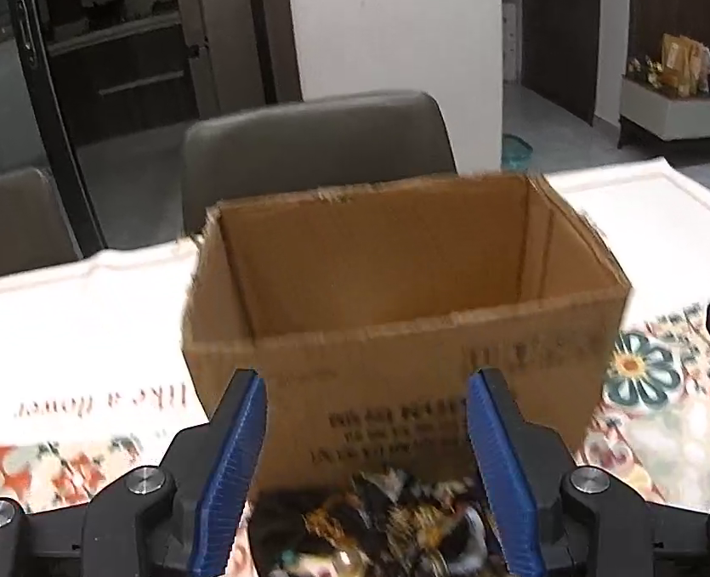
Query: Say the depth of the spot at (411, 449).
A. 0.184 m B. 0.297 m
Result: B
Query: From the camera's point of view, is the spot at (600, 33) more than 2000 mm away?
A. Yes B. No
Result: A
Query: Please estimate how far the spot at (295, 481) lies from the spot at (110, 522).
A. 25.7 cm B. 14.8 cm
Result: A
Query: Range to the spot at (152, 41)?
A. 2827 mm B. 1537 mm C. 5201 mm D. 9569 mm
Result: A
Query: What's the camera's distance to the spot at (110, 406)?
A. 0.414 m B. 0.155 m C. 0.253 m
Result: A
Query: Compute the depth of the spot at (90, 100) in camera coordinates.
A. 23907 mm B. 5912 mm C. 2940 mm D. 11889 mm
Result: C
